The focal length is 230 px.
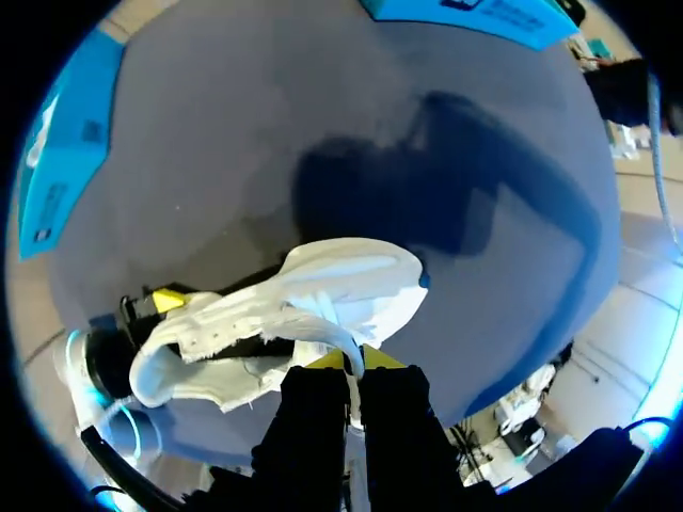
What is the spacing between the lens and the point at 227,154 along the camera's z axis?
0.176 meters

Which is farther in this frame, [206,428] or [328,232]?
[206,428]

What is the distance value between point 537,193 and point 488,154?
0.347 feet

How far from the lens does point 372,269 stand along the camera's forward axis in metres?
0.172

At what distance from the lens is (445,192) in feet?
0.701

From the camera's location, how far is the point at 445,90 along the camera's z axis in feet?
0.609

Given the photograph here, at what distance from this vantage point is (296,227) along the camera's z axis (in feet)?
0.668

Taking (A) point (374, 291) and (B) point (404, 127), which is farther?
(B) point (404, 127)

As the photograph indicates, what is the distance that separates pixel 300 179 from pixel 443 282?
0.183 m

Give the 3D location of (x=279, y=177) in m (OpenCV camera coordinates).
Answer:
(-0.072, -0.079, 0.191)

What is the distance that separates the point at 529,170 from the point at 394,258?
0.804 ft

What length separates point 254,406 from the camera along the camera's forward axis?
0.249 m

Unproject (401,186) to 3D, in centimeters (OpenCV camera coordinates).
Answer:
(4.4, -7.4, 20.7)

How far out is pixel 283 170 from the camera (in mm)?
189

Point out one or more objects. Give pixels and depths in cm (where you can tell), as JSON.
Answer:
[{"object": "thin white tongue", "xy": [349, 353]}, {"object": "shoe", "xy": [321, 289], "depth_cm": 16.7}]

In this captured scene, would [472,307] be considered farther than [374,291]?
Yes

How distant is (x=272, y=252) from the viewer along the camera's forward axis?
8.11 inches

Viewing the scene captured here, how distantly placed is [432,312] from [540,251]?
19.9 centimetres
